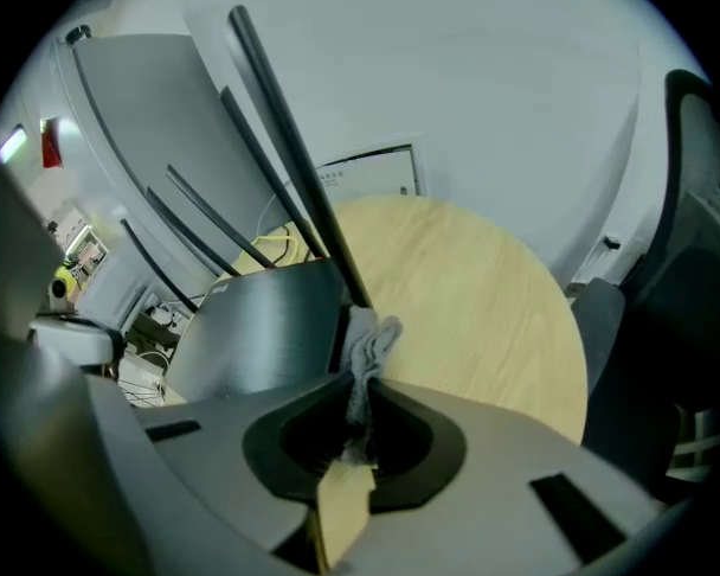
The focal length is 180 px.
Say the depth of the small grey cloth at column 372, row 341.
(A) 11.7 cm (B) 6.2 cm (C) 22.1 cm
(A) 11.7 cm
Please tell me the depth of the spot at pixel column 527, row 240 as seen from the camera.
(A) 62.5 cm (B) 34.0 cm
(B) 34.0 cm
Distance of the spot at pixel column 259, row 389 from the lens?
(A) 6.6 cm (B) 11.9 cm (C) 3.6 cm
(B) 11.9 cm
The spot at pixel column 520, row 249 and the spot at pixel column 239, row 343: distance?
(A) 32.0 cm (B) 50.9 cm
(A) 32.0 cm
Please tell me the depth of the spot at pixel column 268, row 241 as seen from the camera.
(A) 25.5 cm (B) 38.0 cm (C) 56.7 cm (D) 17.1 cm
(B) 38.0 cm
